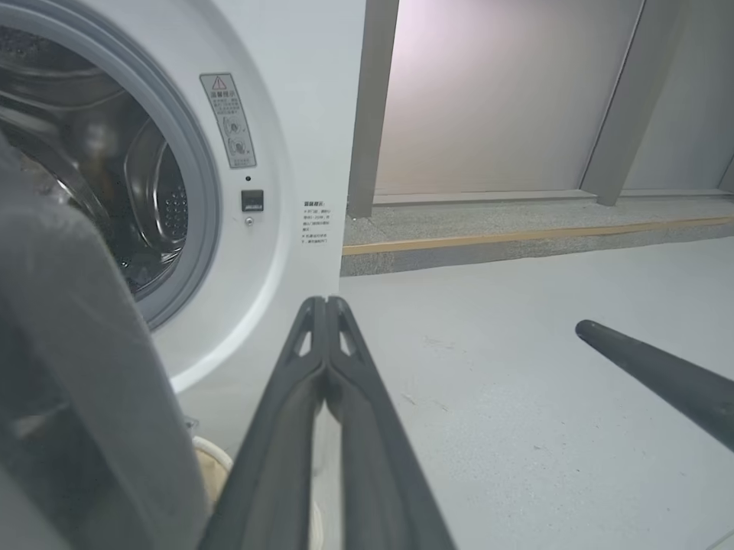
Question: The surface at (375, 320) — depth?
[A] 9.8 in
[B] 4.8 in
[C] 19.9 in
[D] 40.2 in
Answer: D

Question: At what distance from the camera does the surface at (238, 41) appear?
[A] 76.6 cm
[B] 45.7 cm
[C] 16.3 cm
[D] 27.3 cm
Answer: D

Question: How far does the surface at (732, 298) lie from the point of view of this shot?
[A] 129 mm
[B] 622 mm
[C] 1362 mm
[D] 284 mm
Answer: C

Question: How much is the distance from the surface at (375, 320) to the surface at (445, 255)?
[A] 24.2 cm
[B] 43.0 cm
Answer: B

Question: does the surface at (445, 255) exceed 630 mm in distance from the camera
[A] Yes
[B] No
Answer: A

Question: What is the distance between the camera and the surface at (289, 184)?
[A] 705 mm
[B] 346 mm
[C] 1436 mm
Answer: B

